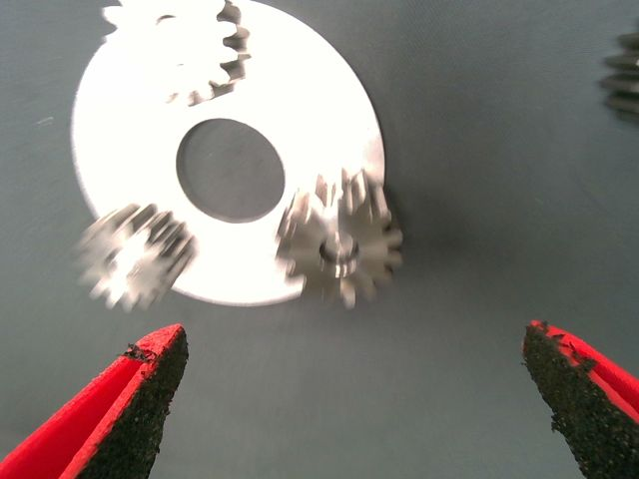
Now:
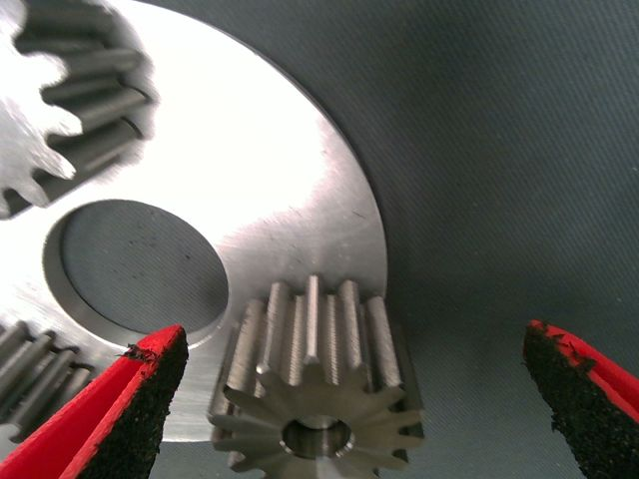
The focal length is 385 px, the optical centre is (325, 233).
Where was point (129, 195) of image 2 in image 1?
[230, 115]
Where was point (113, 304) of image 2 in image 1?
[209, 194]
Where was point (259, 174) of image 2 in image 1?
[310, 101]
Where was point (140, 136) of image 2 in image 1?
[244, 76]
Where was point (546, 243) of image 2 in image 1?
[490, 157]
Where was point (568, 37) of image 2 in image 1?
[493, 23]
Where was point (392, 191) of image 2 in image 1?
[390, 117]
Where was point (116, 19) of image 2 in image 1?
[236, 10]
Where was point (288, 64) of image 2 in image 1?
[330, 37]
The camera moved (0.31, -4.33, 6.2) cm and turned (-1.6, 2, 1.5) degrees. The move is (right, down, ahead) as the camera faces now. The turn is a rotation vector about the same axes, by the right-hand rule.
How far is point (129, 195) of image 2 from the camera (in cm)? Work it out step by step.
In image 1: (230, 115)
Lens distortion: small
With the camera's turn undone = (230, 115) rotated by (1.6, -2, -1.5) degrees = (211, 105)
Shift in y = 105 - 195 = -90 px
Pixels from centre = 105 - 233 = -128 px
Depth = (focal length * move down - pixels from centre * move ahead) / shift = (385 * (-4.33) - (-128) * 6.2) / (-90) = (-1667.05 - (-793.6)) / (-90) = -873.45 / (-90) = 9.7 cm
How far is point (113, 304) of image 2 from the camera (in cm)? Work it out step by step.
In image 1: (209, 194)
Lens distortion: small
With the camera's turn undone = (209, 194) rotated by (1.6, -2, -1.5) degrees = (193, 186)
Shift in y = 186 - 304 = -118 px
Pixels from centre = 186 - 233 = -47 px
Depth = (focal length * move down - pixels from centre * move ahead) / shift = (385 * (-4.33) - (-47) * 6.2) / (-118) = (-1667.05 - (-291.4)) / (-118) = -1375.65 / (-118) = 11.7 cm
